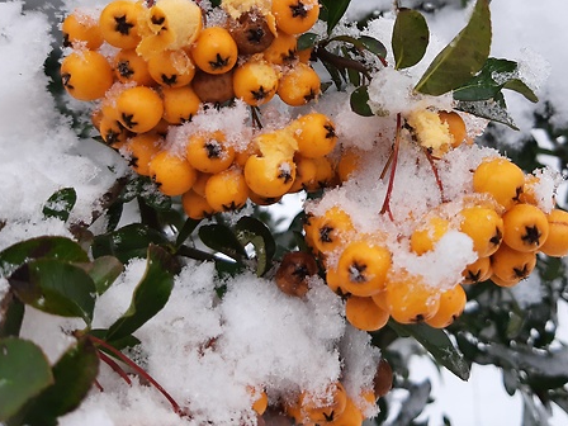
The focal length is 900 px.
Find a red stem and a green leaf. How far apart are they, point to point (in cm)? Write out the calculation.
Red stem: at (392, 171), depth ≈ 15.5 cm
Green leaf: at (462, 50), depth ≈ 14.4 cm
Difference in the image plane ≈ 2.3 cm
Depth difference = 15.5 − 14.4 = 1.1 cm
Distance = √(difference in the image plane² + depth difference²) = √(2.3² + 1.1²) = 2.5 cm
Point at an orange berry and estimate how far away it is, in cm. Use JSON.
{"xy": [294, 8], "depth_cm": 15.2}
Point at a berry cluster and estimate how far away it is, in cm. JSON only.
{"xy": [203, 84], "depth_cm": 15.4}
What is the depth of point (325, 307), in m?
0.173
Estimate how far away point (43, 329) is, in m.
0.149
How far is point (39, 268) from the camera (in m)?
0.137
